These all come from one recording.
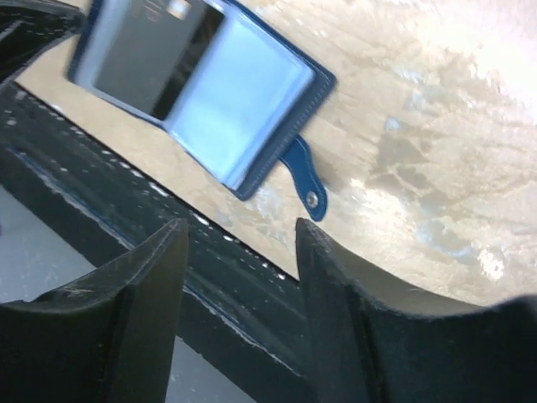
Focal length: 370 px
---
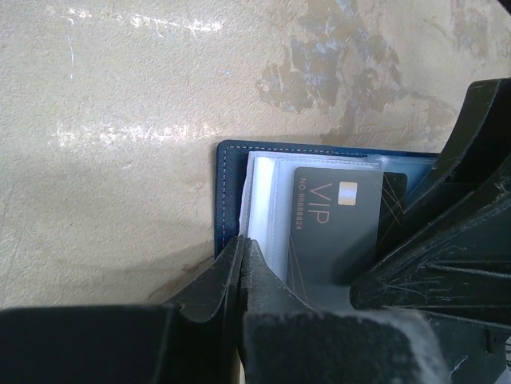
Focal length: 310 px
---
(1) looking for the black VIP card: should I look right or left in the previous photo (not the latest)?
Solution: Left.
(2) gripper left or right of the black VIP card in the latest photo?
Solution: Left.
